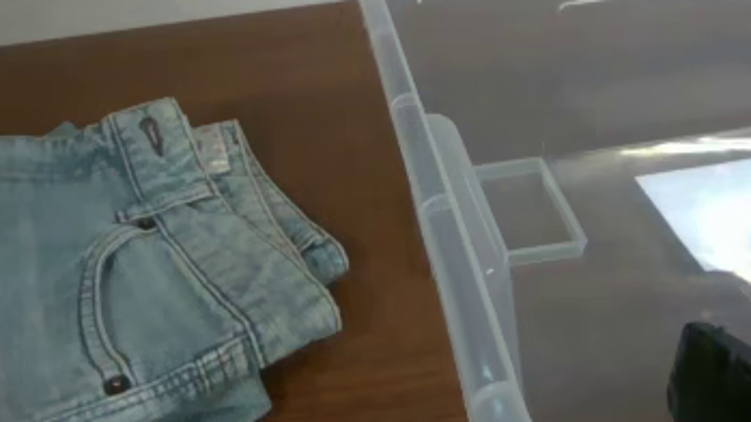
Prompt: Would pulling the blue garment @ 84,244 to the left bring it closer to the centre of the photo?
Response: no

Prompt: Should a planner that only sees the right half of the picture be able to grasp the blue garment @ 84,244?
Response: no

